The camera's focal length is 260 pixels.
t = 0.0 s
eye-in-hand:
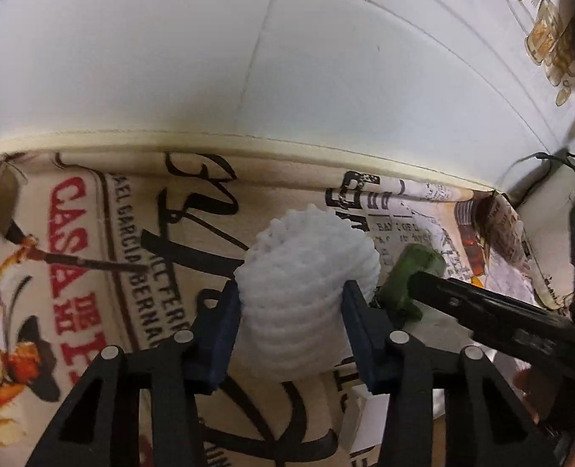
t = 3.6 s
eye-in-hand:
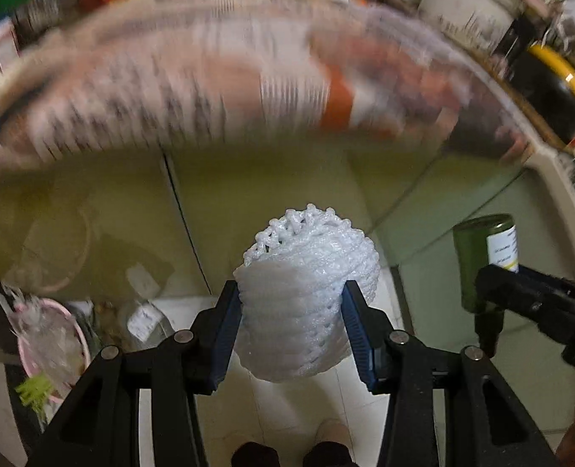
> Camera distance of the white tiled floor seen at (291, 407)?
Looks like 28.0 inches.
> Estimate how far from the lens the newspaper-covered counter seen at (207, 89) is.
That's 5.8 inches.
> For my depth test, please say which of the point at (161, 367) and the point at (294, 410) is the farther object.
The point at (294, 410) lies farther out.
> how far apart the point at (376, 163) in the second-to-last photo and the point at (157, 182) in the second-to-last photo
Roughly 7.6 inches in a straight line.
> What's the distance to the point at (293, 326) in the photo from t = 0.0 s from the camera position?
Its depth is about 4.3 inches.
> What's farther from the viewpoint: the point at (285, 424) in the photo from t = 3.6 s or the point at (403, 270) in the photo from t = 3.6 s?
The point at (403, 270) in the photo from t = 3.6 s is deeper.
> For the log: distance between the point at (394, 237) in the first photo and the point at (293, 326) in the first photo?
Somewhere around 6.7 inches.
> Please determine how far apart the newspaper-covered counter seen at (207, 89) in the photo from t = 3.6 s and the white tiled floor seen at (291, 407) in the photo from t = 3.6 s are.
About 34.4 inches, straight-line.
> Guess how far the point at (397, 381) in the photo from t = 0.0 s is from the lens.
Looks like 2.4 inches.
